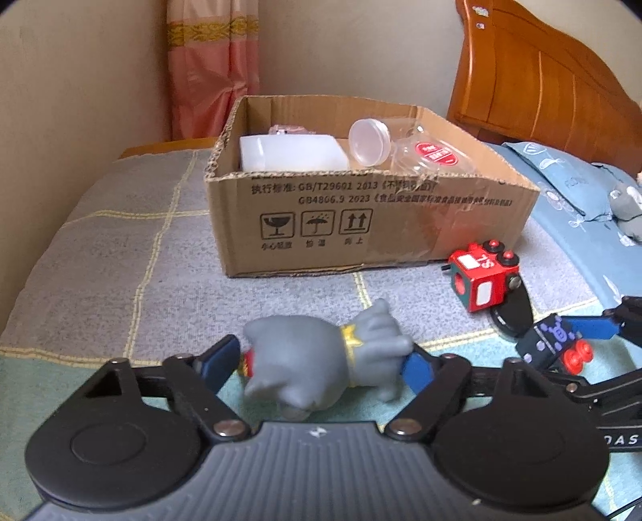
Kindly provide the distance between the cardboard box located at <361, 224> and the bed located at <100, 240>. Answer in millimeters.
~221 millimetres
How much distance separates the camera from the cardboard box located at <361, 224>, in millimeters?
~186 millimetres
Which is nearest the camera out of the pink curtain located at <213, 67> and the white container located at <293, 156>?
the white container
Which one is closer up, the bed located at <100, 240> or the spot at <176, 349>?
the spot at <176, 349>
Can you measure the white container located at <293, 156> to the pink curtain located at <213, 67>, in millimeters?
~555 millimetres
